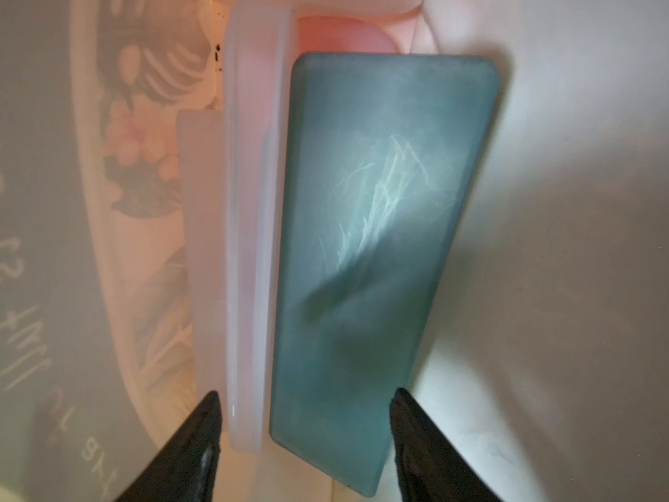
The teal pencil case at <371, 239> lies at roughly 101 mm from the camera.
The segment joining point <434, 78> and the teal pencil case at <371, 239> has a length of 50 mm.
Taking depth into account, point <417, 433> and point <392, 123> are 87 mm apart.
